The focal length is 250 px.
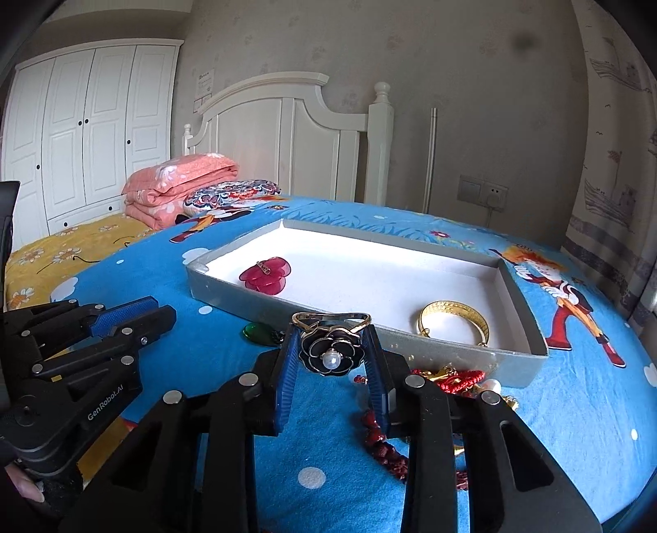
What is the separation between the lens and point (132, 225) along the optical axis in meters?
1.003

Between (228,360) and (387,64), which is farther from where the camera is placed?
(387,64)

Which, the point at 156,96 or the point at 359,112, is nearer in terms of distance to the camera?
the point at 359,112

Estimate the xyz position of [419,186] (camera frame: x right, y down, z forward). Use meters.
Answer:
(0.322, -0.307, 0.843)

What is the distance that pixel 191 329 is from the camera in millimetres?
179

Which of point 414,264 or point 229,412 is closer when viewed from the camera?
point 229,412

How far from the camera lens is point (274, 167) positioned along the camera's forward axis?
3.681ft

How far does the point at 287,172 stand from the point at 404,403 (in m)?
1.157

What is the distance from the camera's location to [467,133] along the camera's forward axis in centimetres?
67.7

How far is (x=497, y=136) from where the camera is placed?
61.9 centimetres

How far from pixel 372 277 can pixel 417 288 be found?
0.048 m

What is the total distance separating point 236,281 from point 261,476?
0.192 metres

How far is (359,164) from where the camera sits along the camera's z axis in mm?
912

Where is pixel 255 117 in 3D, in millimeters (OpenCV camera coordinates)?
(-380, -782, 1077)

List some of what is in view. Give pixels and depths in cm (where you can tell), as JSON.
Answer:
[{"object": "green pendant", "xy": [257, 330], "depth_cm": 17.7}, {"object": "pearl", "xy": [490, 386]}, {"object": "black flower brooch", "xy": [331, 355], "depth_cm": 10.7}, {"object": "grey tray", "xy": [230, 295], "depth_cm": 19.0}, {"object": "gold bangle", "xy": [452, 318]}]

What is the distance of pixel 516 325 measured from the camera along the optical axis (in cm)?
17.5

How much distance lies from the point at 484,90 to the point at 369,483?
0.999 metres

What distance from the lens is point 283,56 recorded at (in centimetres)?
91.9
